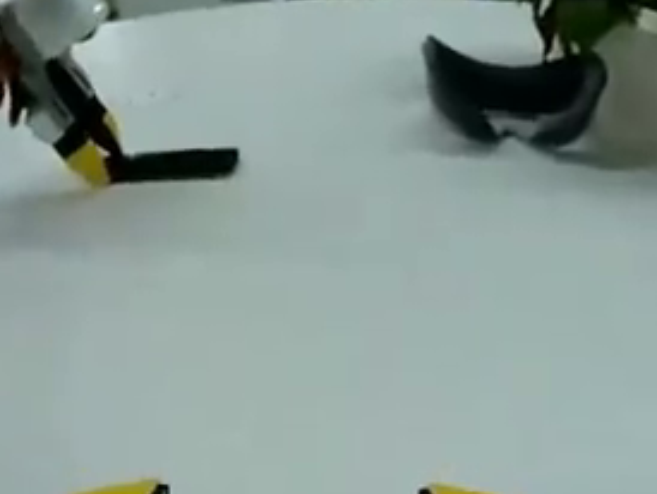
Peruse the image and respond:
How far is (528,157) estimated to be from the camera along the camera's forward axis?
1.419 feet

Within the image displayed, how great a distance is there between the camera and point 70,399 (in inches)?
9.92

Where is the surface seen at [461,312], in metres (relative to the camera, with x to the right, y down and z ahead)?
(0.079, 0.039, 0.293)

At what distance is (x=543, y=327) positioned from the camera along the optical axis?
279mm

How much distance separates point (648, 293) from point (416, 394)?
0.596ft

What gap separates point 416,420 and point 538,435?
63 millimetres

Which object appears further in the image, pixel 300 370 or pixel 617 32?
pixel 617 32

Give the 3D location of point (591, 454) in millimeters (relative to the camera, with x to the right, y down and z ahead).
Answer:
(132, 102, 212)

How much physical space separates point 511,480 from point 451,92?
0.33m

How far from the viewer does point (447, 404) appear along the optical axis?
0.24 m

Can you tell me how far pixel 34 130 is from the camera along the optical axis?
368 millimetres

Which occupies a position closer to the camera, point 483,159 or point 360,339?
point 360,339

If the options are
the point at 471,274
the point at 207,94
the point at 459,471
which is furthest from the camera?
the point at 207,94

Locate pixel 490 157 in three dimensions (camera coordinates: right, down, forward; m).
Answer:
(0.146, -0.080, 0.435)

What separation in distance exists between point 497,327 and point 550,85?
0.28 m

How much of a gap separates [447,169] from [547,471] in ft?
0.90

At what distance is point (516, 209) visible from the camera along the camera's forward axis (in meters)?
0.37

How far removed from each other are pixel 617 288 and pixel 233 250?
26.6 centimetres

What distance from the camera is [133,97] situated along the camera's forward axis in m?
0.61

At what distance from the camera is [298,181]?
418mm

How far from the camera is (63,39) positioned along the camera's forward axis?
1.071ft

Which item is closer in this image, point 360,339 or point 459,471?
point 459,471

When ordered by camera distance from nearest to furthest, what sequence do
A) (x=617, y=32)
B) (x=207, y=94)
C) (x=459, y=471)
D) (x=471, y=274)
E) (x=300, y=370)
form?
(x=459, y=471)
(x=300, y=370)
(x=471, y=274)
(x=617, y=32)
(x=207, y=94)
